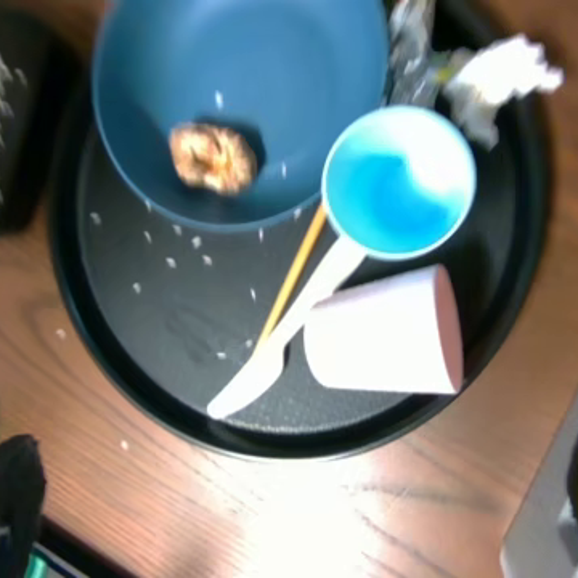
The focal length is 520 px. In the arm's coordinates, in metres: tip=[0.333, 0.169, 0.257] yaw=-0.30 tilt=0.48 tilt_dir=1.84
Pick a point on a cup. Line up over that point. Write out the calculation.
Cup: at (382, 344)
Spot straight below the gripper: (403, 341)
Offset right in the image ≈ -0.012 m
Offset up in the image ≈ -0.003 m
Image right, in the arm's axes = (cos(yaw), sin(yaw)) = (cos(-0.30), sin(-0.30)) = (0.955, -0.296)
Image up, in the arm's axes = (-sin(yaw), cos(yaw)) = (0.296, 0.955)
Move = offset right * image right + offset up * image up = -0.012 * (0.955, -0.296) + (-0.003) * (0.296, 0.955) = (-0.012, 0.001) m
New position = tip + move = (0.333, 0.169) + (-0.012, 0.001) = (0.321, 0.170) m
Length of the move = sqrt((-0.012)^2 + 0.001^2) = 0.012 m
Lined up before the move (within 0.02 m)? 0.012 < 0.02, so yes
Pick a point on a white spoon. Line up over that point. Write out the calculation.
White spoon: at (262, 370)
Spot straight below the gripper: (403, 341)
Offset right in the image ≈ -0.107 m
Offset up in the image ≈ -0.034 m
Image right, in the arm's axes = (cos(yaw), sin(yaw)) = (cos(-0.30), sin(-0.30)) = (0.955, -0.296)
Image up, in the arm's axes = (-sin(yaw), cos(yaw)) = (0.296, 0.955)
Move = offset right * image right + offset up * image up = -0.107 * (0.955, -0.296) + (-0.034) * (0.296, 0.955) = (-0.112, -0.001) m
New position = tip + move = (0.333, 0.169) + (-0.112, -0.001) = (0.221, 0.168) m
Length of the move = sqrt((-0.112)^2 + (-0.001)^2) = 0.112 m
Lined up before the move (within 0.02 m)? 0.112 >= 0.02, so no
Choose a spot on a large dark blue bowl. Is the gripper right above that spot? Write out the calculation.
Large dark blue bowl: at (265, 66)
Spot straight below the gripper: (403, 341)
Offset right in the image ≈ -0.104 m
Offset up in the image ≈ 0.183 m
Image right, in the arm's axes = (cos(yaw), sin(yaw)) = (cos(-0.30), sin(-0.30)) = (0.955, -0.296)
Image up, in the arm's axes = (-sin(yaw), cos(yaw)) = (0.296, 0.955)
Move = offset right * image right + offset up * image up = -0.104 * (0.955, -0.296) + 0.183 * (0.296, 0.955) = (-0.045, 0.206) m
New position = tip + move = (0.333, 0.169) + (-0.045, 0.206) = (0.288, 0.375) m
Length of the move = sqrt((-0.045)^2 + 0.206^2) = 0.211 m
Lined up (within 0.02 m)? 0.211 >= 0.02, so no
